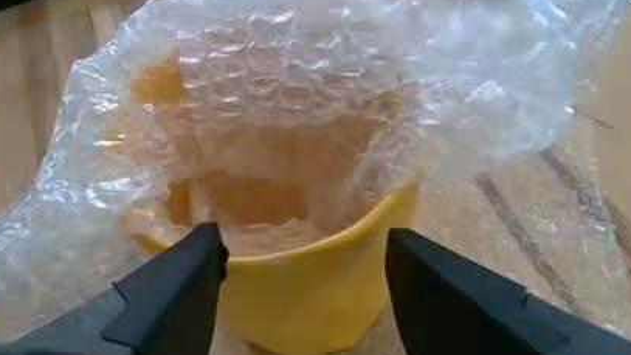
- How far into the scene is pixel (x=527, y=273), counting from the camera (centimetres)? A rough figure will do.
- around 20 cm
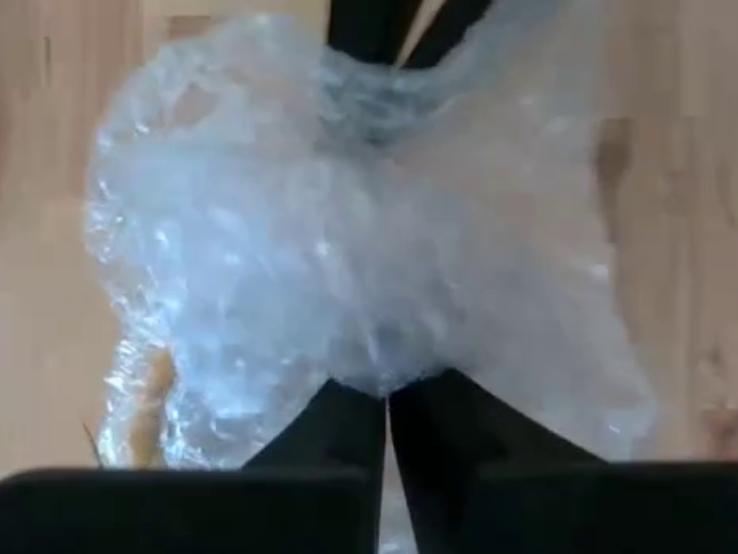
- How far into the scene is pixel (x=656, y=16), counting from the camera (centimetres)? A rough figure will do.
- around 20 cm
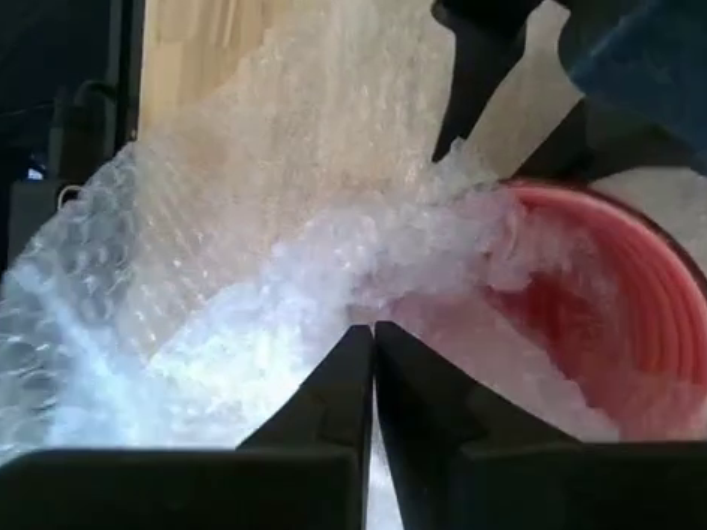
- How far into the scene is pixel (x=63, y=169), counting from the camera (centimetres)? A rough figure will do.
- around 21 cm
